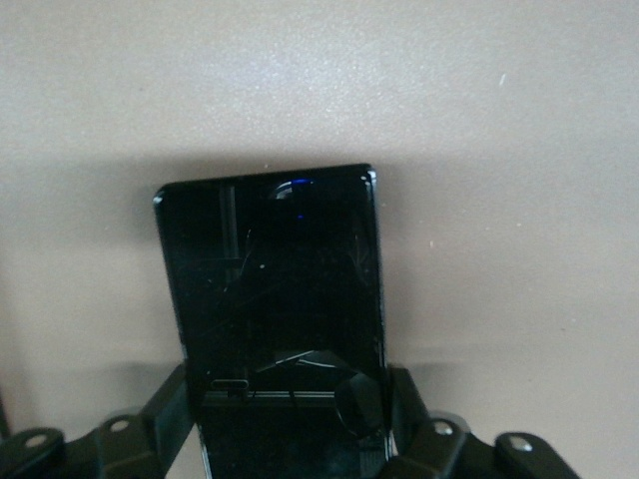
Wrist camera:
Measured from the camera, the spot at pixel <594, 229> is 137 millimeters away.
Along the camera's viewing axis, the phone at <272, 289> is 126 millimeters out.
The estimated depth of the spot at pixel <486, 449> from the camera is 106 millimeters.
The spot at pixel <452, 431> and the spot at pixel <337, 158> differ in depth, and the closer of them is the spot at pixel <452, 431>.
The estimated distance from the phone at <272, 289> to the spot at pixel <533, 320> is 99 millimeters.
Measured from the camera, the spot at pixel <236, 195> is 119 millimeters away.
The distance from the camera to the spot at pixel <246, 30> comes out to 121 millimeters.
